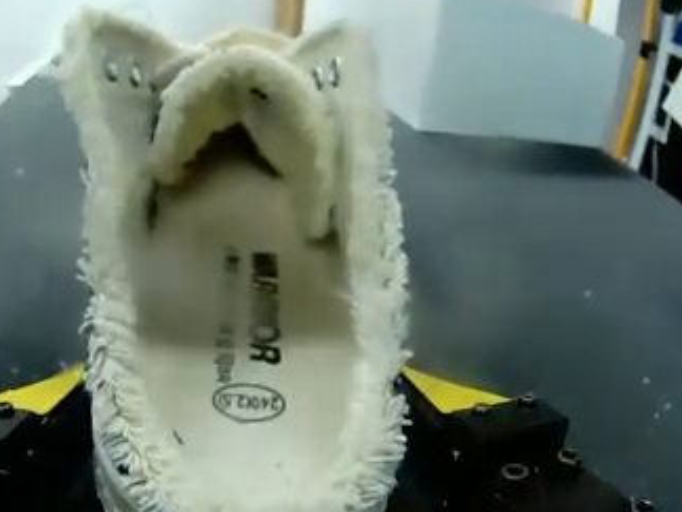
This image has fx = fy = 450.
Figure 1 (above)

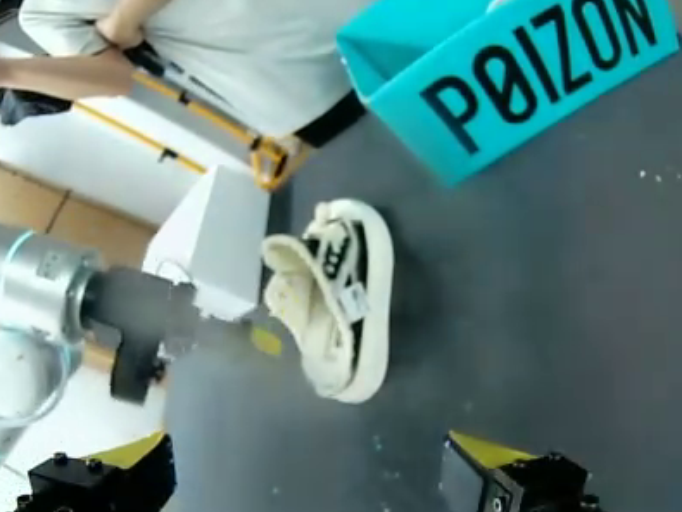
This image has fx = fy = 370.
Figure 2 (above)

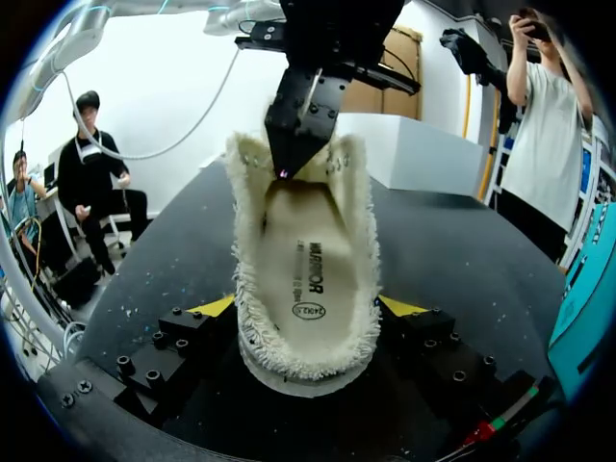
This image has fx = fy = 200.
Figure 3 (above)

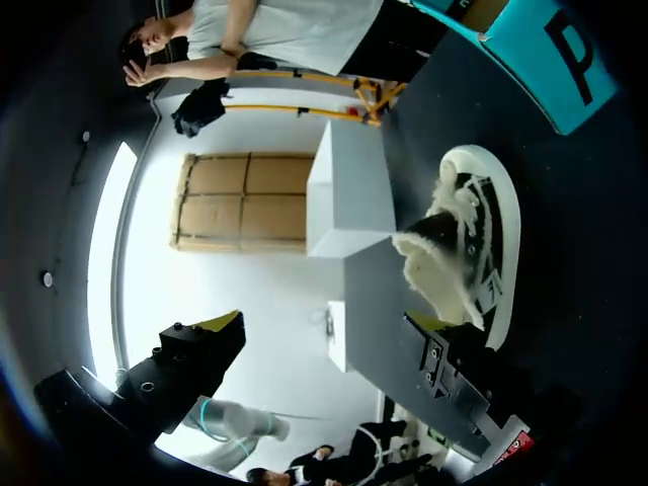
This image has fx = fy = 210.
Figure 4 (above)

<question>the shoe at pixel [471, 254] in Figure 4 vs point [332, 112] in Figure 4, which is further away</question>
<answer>Point [332, 112] in Figure 4.</answer>
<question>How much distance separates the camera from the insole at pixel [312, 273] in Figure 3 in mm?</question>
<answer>About 126 millimeters.</answer>
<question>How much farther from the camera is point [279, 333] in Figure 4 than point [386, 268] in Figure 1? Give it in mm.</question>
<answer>1364 millimeters.</answer>
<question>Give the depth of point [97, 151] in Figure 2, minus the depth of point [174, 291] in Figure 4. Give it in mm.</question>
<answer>409 millimeters.</answer>
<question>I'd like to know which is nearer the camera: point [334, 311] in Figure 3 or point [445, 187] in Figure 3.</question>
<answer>Point [334, 311] in Figure 3.</answer>
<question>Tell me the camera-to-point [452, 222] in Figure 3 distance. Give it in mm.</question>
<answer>About 259 millimeters.</answer>
